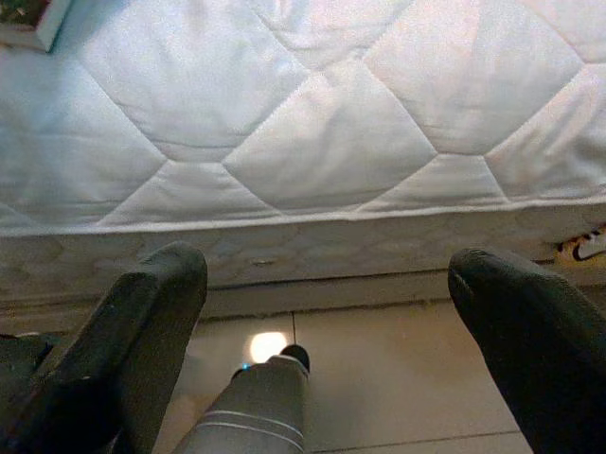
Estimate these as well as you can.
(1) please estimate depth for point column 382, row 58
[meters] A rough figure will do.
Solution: It's about 0.24 m away.
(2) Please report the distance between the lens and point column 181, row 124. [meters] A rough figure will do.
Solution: 0.24 m, roughly.
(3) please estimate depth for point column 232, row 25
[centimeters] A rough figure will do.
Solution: About 24 cm from the camera.
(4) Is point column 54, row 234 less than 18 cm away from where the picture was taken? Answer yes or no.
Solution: No.
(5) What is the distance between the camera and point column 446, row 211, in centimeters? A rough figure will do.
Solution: Estimated at 32 cm.
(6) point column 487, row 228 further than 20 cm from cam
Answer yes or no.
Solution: Yes.
